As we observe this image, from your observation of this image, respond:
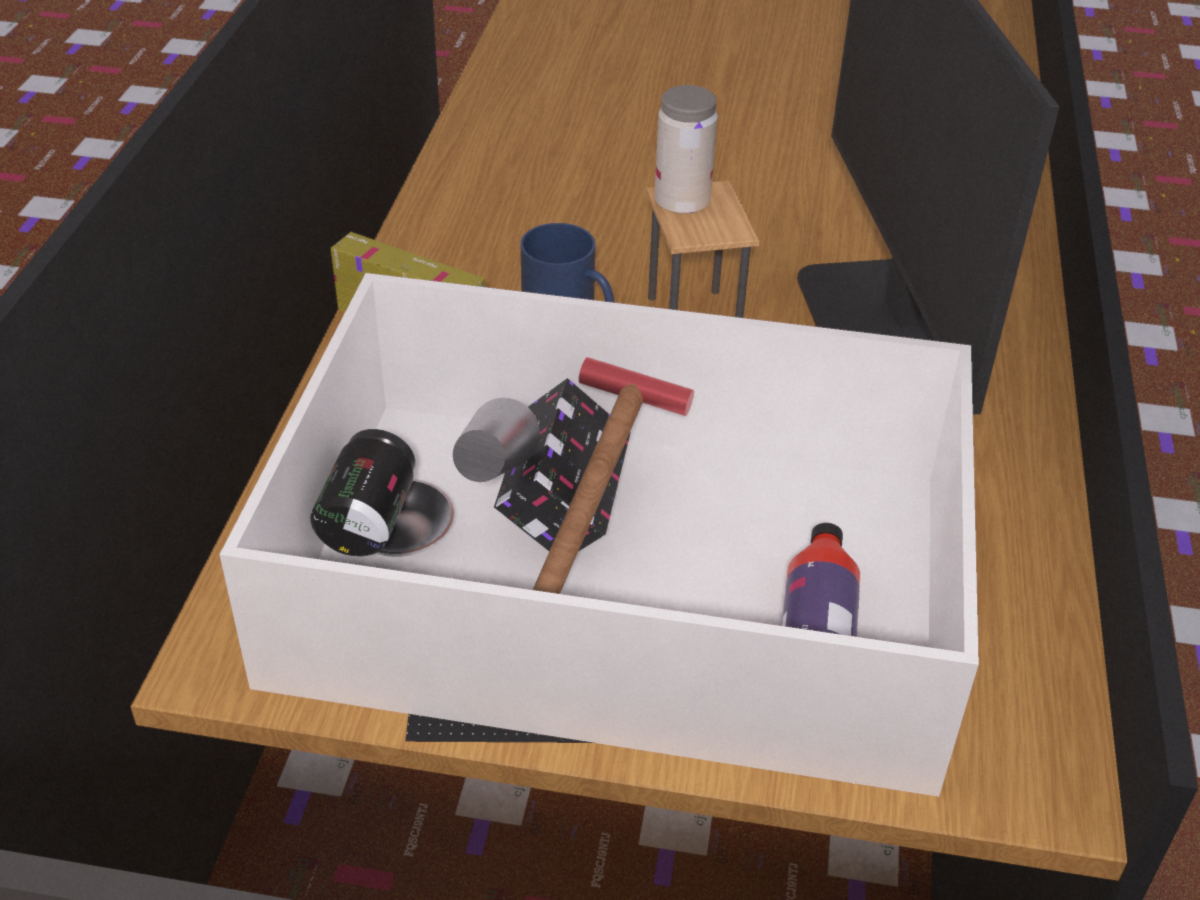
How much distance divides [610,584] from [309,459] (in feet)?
1.00

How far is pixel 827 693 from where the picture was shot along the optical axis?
1.14m

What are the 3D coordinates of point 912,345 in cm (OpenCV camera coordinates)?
(29.9, -10.0, 138.5)

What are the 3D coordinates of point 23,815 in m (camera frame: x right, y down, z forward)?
(-0.626, 0.397, 1.570)

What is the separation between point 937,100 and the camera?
1.46 meters

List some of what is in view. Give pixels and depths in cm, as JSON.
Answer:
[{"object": "jar", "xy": [685, 149], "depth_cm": 153.2}]

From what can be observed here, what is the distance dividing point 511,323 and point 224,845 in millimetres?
1164

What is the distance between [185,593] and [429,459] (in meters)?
0.61

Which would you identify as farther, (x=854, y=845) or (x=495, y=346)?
(x=854, y=845)

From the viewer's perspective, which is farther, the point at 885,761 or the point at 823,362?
the point at 823,362

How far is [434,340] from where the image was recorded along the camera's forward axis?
1485 millimetres

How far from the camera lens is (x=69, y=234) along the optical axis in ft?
4.96

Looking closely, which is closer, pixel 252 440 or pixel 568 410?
pixel 568 410

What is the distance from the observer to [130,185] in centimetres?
162.8

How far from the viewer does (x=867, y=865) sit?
2.21 metres

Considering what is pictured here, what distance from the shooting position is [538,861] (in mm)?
2205

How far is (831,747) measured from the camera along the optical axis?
1.19 metres

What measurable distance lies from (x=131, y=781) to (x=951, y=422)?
1135 millimetres
